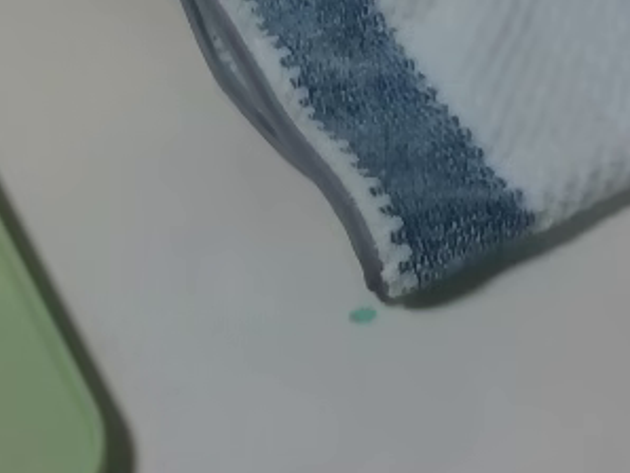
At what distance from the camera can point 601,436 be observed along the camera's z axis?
0.392 metres

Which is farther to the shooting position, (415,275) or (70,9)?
(70,9)

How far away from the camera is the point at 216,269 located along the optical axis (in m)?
0.436

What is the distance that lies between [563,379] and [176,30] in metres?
0.204

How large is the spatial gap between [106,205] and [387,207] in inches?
4.06

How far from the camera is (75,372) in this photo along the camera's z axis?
409 millimetres

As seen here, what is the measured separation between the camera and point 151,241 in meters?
0.443

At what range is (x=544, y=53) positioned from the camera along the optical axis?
46.2 cm

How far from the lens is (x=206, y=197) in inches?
17.81

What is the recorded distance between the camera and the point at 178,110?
475mm

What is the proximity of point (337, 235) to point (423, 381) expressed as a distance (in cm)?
6.3

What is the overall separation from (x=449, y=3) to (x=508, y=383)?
148 mm

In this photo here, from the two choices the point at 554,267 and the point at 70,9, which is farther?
the point at 70,9

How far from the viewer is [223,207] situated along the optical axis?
1.475 feet

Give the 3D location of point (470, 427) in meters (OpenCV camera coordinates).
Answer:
(0.048, 0.059, 0.397)

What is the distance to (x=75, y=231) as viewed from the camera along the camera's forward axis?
17.63 inches

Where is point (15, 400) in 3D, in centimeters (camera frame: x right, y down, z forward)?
(-9.6, 5.3, 41.2)

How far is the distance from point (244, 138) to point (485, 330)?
0.117 meters

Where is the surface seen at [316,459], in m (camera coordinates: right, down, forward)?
(0.000, 0.069, 0.394)

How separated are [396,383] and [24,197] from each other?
0.496 ft

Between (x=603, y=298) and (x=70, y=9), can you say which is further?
(x=70, y=9)
